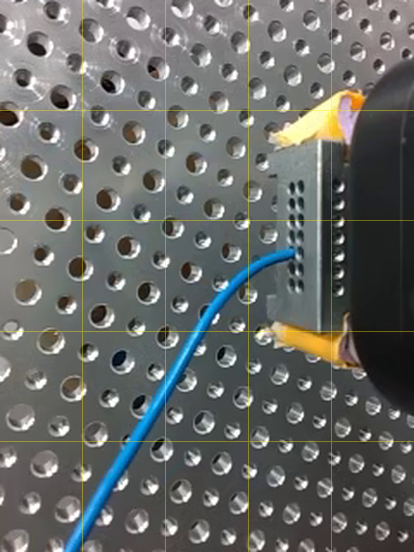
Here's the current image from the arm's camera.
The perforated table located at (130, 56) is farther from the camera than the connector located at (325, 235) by 94 millimetres.
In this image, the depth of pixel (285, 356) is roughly 236 millimetres.
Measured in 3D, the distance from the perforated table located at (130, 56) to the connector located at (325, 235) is 134 millimetres.
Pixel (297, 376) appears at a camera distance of 239 millimetres.
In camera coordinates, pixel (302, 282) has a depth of 115 millimetres.
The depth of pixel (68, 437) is 199 millimetres.
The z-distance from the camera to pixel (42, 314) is 193 millimetres.
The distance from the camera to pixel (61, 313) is 195 millimetres.
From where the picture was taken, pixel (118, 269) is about 203 millimetres away.
